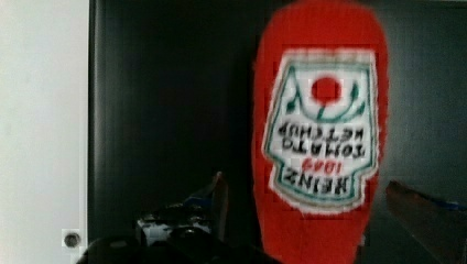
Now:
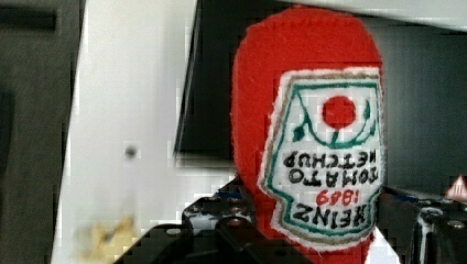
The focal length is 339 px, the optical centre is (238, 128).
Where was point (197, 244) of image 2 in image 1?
on the gripper
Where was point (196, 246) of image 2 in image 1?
on the gripper
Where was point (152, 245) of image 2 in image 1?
on the gripper
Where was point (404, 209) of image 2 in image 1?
on the gripper
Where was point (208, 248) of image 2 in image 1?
on the gripper
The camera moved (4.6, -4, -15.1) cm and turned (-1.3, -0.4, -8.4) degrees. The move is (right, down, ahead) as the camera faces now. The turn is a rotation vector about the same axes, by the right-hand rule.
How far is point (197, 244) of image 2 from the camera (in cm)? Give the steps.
Same point in image 1: it moves with the camera, so can't triangulate
Depth ≈ 10.5 cm
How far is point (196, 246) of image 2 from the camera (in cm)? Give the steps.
Same point in image 1: it moves with the camera, so can't triangulate
Depth ≈ 10.4 cm
